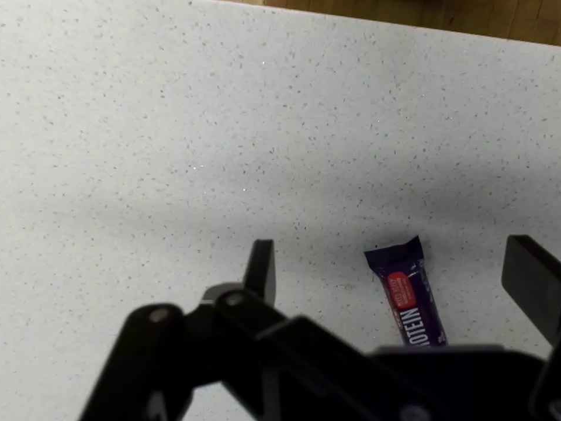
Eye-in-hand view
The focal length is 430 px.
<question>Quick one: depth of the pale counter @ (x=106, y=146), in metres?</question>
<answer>about 0.38 m</answer>
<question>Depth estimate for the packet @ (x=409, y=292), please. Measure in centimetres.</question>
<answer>about 37 cm</answer>
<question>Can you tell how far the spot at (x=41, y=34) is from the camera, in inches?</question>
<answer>about 14 in</answer>
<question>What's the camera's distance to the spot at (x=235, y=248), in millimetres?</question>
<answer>about 393 mm</answer>
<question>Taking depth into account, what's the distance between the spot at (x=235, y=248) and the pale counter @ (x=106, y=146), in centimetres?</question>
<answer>about 14 cm</answer>
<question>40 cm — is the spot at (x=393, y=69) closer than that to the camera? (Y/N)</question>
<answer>Y</answer>
